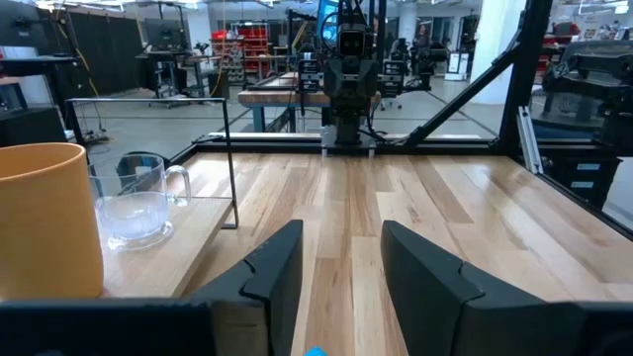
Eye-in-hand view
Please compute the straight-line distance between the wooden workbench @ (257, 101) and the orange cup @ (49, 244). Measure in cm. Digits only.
165.9
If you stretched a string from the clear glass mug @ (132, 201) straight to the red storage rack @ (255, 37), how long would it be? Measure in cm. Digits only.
456.4
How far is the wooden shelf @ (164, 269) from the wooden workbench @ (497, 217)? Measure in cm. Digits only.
45.9
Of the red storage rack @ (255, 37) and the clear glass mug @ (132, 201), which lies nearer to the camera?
clear glass mug
